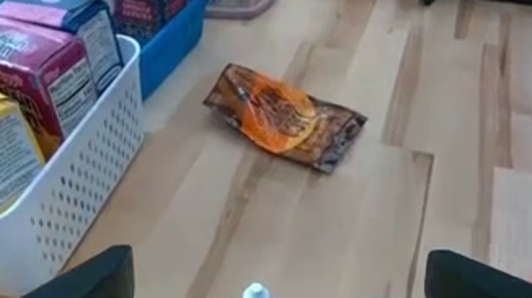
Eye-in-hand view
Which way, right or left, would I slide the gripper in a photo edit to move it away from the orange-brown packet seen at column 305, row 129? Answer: Left.
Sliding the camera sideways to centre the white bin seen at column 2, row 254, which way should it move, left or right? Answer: Left.
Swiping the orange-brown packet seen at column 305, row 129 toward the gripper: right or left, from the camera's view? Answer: Left.
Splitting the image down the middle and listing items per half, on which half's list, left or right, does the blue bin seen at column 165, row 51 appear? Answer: Left.
